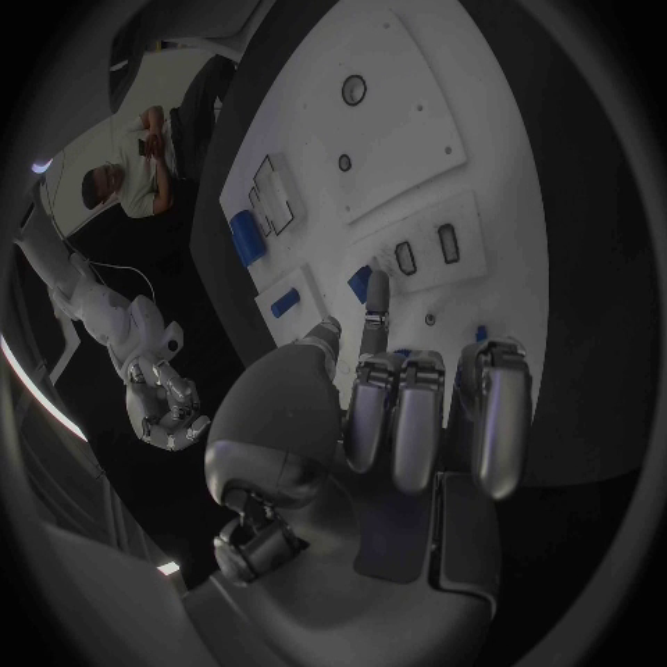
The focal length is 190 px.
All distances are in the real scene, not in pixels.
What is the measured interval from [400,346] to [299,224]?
0.162 m

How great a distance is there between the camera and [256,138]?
0.583ft

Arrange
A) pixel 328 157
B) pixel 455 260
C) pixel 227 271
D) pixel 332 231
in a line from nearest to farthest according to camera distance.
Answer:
pixel 455 260 < pixel 328 157 < pixel 332 231 < pixel 227 271

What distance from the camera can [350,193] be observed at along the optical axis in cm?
14.8

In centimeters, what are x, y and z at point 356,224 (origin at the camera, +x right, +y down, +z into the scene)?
(1.9, -8.3, 16.7)

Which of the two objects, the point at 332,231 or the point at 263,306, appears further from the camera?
the point at 263,306

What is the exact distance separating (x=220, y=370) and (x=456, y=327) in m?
1.357

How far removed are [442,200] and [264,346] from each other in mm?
429

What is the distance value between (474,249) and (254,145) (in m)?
0.262

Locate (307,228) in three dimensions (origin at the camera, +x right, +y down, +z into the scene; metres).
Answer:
(-0.033, -0.097, 0.203)

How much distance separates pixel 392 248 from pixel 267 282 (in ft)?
0.723

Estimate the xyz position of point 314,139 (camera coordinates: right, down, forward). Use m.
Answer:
(-0.020, -0.148, 0.143)

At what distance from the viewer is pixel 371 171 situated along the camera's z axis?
128 mm

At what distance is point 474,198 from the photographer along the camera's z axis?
0.101 meters

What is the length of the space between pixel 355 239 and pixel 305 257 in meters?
0.077

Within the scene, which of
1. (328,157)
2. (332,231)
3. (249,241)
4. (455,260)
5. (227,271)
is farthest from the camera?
(227,271)

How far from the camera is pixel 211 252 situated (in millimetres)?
405

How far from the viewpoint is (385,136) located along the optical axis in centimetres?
10.8

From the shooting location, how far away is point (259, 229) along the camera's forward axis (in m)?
0.247

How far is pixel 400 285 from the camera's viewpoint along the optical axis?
16.2cm

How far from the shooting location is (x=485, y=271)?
11.1cm

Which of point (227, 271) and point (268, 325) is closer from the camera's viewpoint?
point (268, 325)

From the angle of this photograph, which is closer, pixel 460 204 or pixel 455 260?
pixel 460 204
